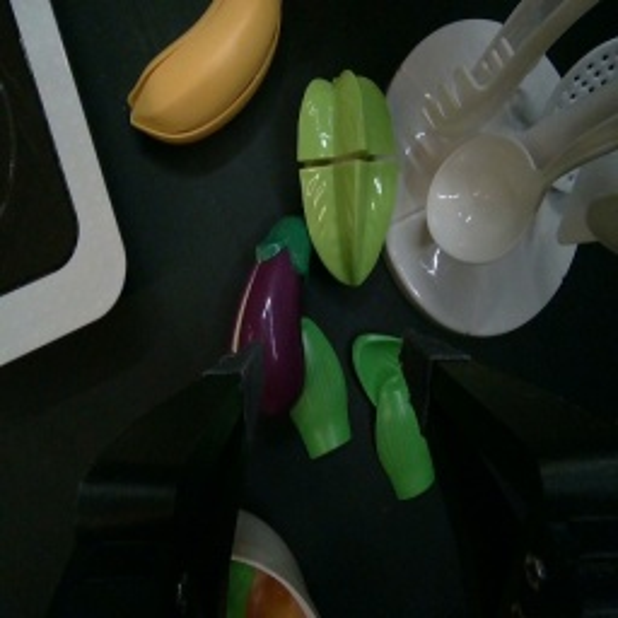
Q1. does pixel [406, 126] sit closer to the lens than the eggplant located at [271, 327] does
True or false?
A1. False

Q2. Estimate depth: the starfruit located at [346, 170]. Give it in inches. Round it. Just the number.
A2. 7

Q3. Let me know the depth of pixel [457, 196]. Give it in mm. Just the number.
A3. 184

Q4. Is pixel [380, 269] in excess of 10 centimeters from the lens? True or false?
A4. True

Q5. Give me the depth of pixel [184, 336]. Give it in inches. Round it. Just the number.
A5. 8

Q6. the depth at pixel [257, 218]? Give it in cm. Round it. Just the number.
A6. 21

